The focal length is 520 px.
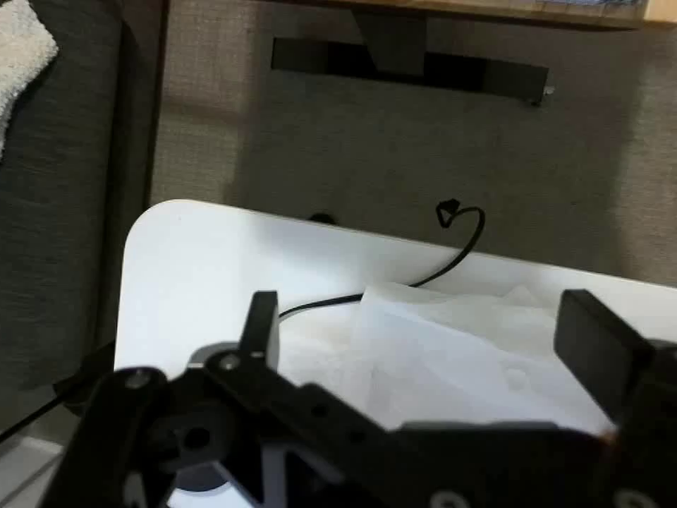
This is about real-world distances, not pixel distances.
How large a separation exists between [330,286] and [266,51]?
911mm

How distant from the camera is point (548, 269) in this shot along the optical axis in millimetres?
563

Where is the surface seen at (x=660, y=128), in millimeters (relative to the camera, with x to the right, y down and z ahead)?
(721, -283, 1191)

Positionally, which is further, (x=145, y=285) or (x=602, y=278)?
(x=145, y=285)

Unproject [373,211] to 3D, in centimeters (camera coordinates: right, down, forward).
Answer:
(8.9, -11.0, 133.1)

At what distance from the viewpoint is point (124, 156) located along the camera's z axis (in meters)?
1.230

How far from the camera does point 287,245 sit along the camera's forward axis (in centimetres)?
61.0

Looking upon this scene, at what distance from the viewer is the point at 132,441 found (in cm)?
9.1

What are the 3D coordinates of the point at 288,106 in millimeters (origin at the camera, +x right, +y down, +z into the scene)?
(-128, -378, 1327)

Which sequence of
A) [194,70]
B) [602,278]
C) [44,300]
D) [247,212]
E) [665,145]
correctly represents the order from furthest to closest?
[194,70] > [665,145] > [44,300] > [247,212] > [602,278]

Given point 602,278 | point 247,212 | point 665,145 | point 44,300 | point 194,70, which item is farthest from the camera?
point 194,70

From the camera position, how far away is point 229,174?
4.545ft

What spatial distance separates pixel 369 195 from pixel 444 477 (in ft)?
4.157

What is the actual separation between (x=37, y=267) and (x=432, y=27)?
3.385 ft

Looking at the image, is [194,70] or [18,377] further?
[194,70]

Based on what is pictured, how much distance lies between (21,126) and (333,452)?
1.111 meters

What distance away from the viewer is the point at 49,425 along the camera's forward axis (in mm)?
1502

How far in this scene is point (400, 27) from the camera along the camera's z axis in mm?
893

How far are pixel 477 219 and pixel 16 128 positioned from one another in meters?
1.025

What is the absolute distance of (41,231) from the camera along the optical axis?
1.030 meters

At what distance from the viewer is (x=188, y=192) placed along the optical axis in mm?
1415

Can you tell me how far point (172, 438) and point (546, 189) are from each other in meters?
1.275

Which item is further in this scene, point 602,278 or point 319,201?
point 319,201
